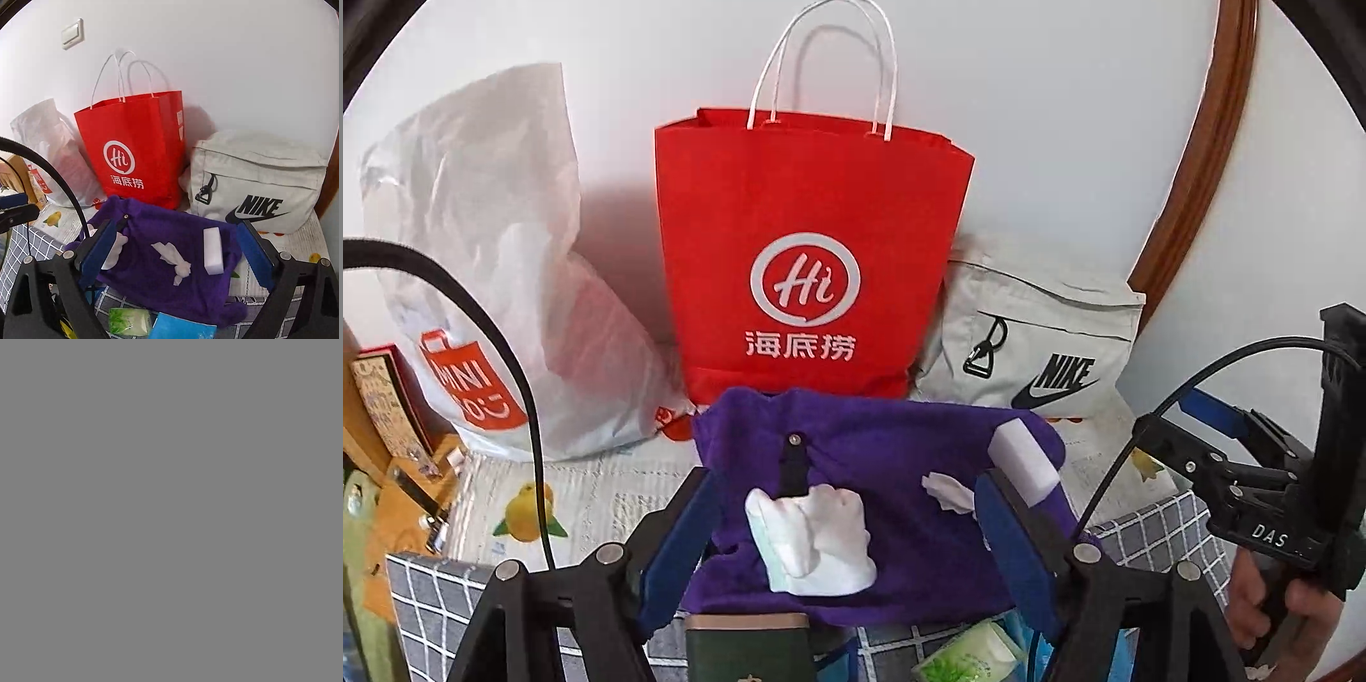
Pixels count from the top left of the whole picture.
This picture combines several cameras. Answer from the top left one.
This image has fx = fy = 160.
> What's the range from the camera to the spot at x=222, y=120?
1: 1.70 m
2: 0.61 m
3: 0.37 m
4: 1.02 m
3
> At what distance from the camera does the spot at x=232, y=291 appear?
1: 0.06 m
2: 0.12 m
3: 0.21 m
3
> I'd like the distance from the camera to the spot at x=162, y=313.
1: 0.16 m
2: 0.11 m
1
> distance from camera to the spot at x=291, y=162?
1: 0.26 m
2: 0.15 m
1
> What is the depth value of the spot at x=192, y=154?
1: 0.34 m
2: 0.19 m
1
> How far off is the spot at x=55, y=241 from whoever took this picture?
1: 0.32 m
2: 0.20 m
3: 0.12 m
1
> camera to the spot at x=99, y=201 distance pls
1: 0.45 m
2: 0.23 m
1
